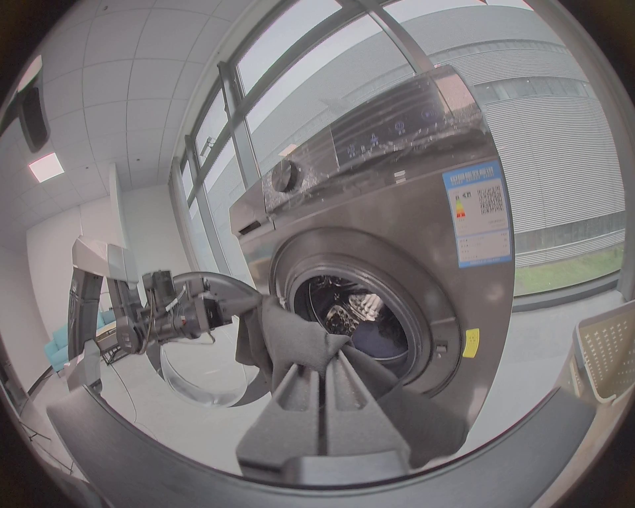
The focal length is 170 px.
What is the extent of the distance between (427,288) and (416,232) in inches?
3.20

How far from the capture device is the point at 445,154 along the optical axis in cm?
14.3

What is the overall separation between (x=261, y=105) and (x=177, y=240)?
318.2cm

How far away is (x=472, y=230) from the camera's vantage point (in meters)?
0.150

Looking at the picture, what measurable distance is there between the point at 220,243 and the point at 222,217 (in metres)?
0.509

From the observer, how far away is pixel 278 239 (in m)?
0.363

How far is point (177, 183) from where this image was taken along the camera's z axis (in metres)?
2.715

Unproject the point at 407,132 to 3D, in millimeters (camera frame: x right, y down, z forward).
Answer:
(99, -134, 153)

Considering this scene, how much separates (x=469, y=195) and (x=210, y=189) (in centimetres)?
290.0

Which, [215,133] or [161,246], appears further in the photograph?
[161,246]

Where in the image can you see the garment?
(284, 338)

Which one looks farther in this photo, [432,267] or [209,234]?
[209,234]

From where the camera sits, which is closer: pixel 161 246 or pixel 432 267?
pixel 432 267

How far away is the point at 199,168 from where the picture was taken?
229.1cm

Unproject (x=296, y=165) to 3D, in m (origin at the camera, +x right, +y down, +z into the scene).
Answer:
(-0.037, -0.148, 0.270)

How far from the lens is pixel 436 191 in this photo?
16.3 centimetres

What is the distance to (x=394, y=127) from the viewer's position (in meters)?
0.161

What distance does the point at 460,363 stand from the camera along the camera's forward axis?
0.628 ft
